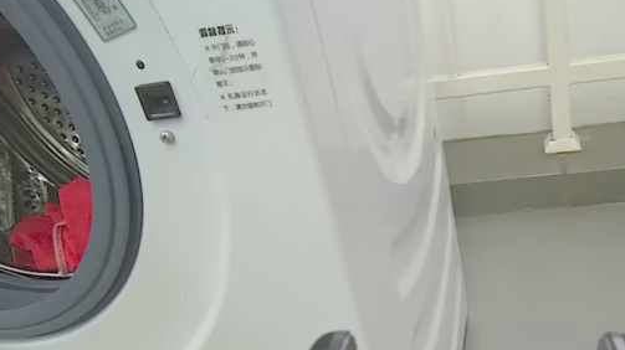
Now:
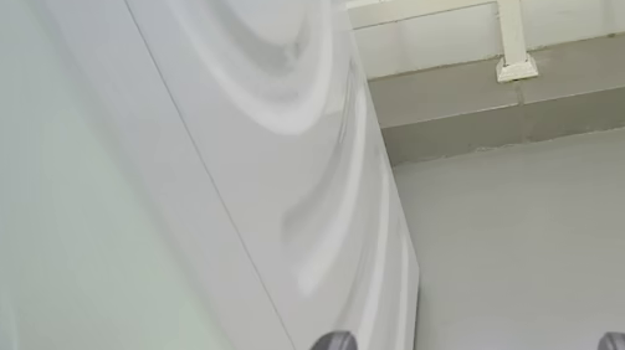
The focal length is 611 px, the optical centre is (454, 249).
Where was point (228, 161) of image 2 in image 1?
[369, 195]
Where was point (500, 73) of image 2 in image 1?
[547, 146]
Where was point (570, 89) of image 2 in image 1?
[609, 164]
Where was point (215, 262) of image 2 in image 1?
[359, 260]
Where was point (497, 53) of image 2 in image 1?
[546, 129]
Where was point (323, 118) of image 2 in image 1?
[417, 172]
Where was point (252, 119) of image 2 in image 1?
[381, 168]
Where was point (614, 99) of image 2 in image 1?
out of view
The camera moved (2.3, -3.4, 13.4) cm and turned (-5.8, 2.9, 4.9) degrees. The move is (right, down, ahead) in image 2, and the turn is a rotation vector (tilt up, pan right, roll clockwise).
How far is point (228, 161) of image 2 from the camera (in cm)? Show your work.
In image 1: (369, 195)
Lens distortion: small
Without the rotation = (369, 195) rotated by (5.8, -2.9, -4.9) degrees = (329, 140)
Disparity in x = 329 - 228 = 101 px
Pixels from centre = 329 - 454 = -125 px
Depth = (focal length * move right - pixels from centre * move ahead) / disparity = (611 * 2.3 - (-125) * 13.4) / 101 = (1405.3 - (-1675)) / 101 = 3080.3 / 101 = 30.5 cm
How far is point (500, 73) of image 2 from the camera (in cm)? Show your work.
In image 1: (547, 146)
Lens distortion: small
Without the rotation = (547, 146) rotated by (5.8, -2.9, -4.9) degrees = (505, 76)
Disparity in x = 505 - 500 = 5 px, too small to triangulate
Depth by eye: about 105.9 cm
